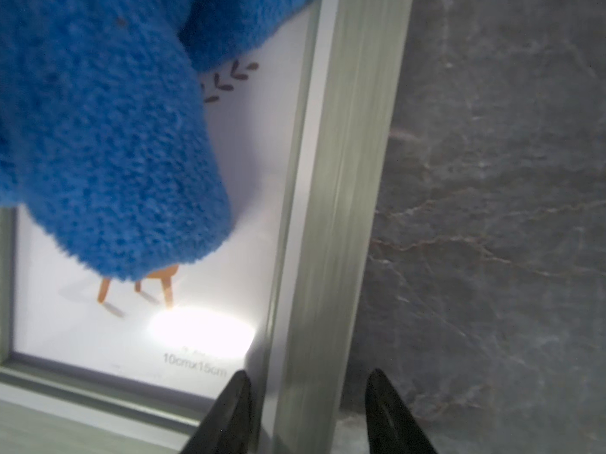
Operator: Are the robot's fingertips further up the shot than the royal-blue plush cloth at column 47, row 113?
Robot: no
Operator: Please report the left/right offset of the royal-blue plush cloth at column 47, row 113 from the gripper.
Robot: left by 56 mm
